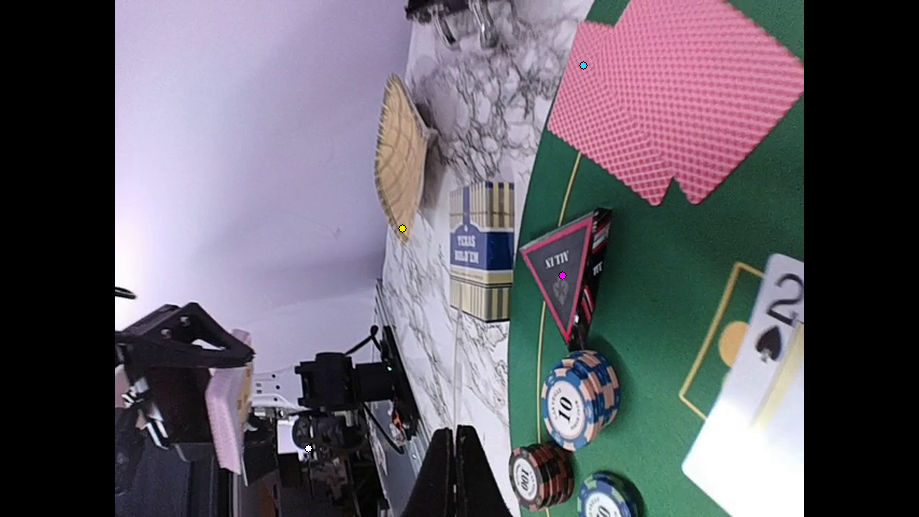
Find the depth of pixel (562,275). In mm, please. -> 171 mm
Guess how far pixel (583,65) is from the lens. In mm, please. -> 159 mm
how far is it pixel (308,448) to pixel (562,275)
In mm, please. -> 3125 mm
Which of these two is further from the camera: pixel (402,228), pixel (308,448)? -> Pixel (308,448)
